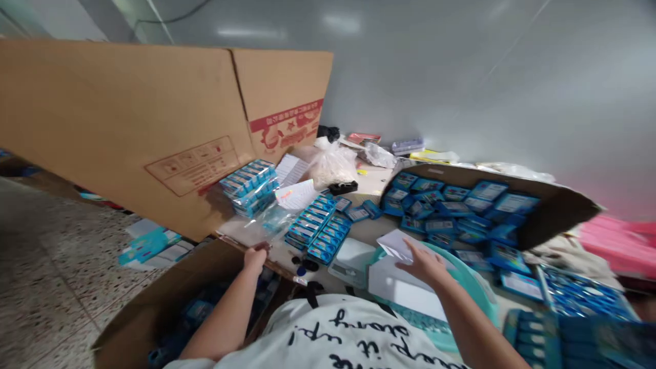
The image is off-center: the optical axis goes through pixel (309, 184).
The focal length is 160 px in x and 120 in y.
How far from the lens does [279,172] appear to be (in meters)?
0.863

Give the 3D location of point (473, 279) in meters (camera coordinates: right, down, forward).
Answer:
(0.475, 0.366, 0.464)

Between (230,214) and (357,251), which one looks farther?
(230,214)

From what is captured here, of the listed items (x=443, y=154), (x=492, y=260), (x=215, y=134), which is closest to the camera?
(x=215, y=134)

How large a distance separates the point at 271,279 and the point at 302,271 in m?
0.632

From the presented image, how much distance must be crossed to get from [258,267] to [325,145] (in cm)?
69.1

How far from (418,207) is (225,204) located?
0.823 m

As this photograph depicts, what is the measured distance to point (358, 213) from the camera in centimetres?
72.9

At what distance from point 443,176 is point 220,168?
85.6cm

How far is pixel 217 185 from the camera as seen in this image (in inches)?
22.74

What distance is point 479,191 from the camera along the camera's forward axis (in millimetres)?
635

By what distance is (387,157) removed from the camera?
39.91 inches

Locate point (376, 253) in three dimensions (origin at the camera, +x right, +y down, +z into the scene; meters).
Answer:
(0.216, 0.300, 0.521)

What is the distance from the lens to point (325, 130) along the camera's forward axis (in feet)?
3.931

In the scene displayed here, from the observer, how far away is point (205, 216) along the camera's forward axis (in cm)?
60.0

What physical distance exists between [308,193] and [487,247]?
74.1 centimetres

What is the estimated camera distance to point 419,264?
1.292 ft

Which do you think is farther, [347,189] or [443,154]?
[443,154]

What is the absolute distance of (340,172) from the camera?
0.859 meters

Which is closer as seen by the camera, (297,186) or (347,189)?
(297,186)

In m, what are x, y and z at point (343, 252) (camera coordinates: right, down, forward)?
(0.124, 0.342, 0.600)

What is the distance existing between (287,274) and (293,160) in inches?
25.97

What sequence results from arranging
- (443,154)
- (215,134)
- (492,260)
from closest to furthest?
1. (215,134)
2. (492,260)
3. (443,154)
